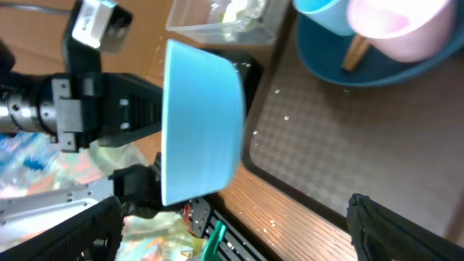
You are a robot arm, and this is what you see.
Q1. Rotate the picture so its left edge becomes the top. Is the pale pink cup at [423, 27] now below or above the light blue cup at [204, 96]?
A1. below

Q2. With x increasing toward the image's left edge, which of the pale pink cup at [423, 27] or the light blue cup at [204, 96] has the smaller x?
A2. the pale pink cup

